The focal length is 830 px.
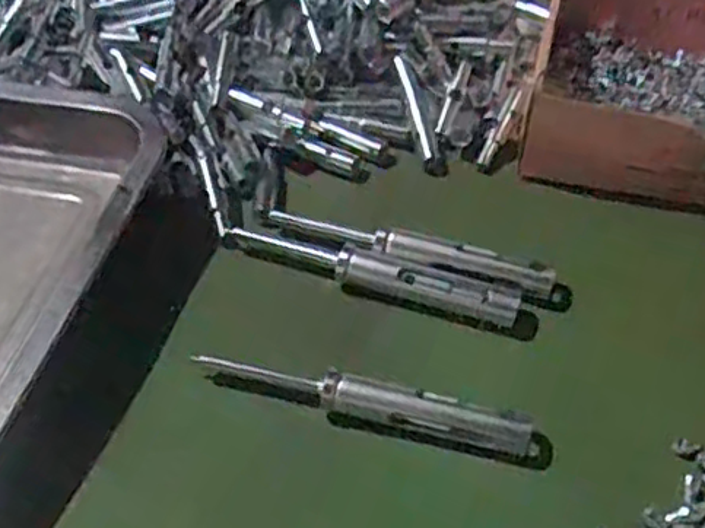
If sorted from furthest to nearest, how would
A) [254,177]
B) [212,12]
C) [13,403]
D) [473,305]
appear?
[212,12] > [254,177] > [473,305] > [13,403]

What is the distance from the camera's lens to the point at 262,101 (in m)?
0.466

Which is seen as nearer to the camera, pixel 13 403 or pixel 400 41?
pixel 13 403

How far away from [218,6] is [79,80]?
3.54 inches

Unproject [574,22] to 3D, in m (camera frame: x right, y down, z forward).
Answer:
(0.133, -0.145, 0.496)

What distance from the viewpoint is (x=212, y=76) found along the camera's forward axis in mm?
468

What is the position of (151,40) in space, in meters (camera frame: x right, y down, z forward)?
(-0.114, -0.126, 0.469)

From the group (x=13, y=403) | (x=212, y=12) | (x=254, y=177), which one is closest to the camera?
(x=13, y=403)

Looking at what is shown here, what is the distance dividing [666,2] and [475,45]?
0.117 metres

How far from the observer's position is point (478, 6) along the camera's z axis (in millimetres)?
500

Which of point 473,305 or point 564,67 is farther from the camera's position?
point 564,67

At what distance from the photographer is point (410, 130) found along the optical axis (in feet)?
1.508

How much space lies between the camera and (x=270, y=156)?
45.0 centimetres

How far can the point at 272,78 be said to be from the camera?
47.0 centimetres

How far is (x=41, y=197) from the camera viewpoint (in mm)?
437

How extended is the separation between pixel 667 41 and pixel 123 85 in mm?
318

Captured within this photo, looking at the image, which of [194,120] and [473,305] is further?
[194,120]

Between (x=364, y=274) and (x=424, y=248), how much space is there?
0.033m

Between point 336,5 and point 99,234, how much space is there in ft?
0.675

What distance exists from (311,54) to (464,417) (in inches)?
9.29

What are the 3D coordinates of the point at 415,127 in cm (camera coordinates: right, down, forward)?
(3.5, -7.5, 45.8)

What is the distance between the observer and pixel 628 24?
0.493 metres

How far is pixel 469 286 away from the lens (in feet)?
1.257
